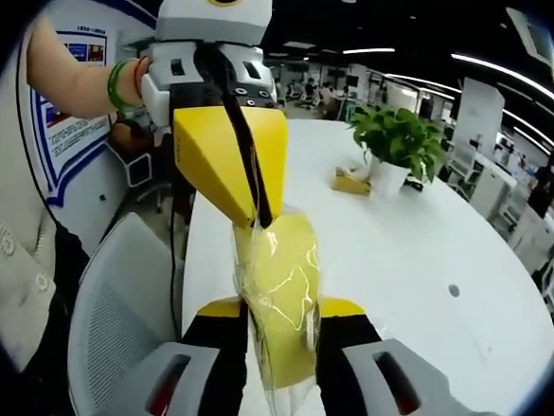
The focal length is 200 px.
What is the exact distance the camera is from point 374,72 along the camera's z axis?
4125 mm

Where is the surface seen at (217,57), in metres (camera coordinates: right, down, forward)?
(-0.037, -0.093, 0.094)

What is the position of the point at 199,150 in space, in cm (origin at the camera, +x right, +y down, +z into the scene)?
(-2.6, -1.9, 6.1)

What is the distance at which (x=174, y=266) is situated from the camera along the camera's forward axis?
0.370 m

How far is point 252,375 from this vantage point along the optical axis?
225mm

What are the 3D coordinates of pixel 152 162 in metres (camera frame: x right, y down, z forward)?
(-1.107, -0.408, 1.507)

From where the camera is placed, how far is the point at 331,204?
603 mm

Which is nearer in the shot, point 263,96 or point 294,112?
point 263,96

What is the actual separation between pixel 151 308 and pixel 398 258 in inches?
21.67

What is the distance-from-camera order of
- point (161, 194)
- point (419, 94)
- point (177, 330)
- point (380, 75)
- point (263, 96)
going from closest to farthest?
point (263, 96), point (177, 330), point (161, 194), point (419, 94), point (380, 75)

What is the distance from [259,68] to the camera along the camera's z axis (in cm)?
10.1

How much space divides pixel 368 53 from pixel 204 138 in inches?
244.92

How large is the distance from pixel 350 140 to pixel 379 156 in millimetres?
701

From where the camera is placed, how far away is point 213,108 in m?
0.067

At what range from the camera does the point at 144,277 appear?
0.287 m

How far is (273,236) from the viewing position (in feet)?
0.246

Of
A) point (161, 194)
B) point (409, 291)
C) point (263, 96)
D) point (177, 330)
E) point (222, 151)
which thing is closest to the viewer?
point (222, 151)

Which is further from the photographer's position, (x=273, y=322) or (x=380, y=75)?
(x=380, y=75)

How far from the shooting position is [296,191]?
0.652 m

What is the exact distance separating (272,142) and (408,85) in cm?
612.9

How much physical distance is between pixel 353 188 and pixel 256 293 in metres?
0.633

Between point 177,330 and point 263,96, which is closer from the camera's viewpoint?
point 263,96

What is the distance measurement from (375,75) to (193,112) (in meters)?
6.149
